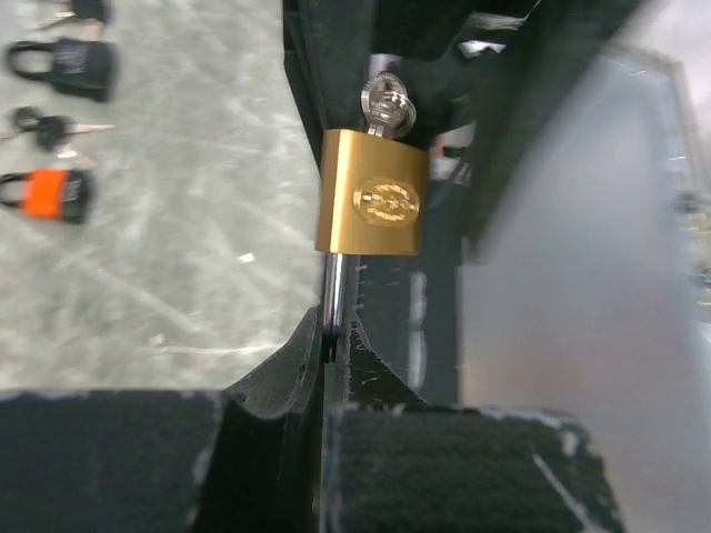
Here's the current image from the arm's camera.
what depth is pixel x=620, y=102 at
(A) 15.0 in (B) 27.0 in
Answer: B
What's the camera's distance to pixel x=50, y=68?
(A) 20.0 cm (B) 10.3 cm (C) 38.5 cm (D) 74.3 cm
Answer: C
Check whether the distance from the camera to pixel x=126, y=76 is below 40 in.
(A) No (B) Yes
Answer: B
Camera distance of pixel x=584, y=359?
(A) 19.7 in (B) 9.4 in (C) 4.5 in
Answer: A
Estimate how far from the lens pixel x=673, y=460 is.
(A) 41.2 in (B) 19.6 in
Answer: B
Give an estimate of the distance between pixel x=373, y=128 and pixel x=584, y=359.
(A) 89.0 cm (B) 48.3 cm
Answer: B
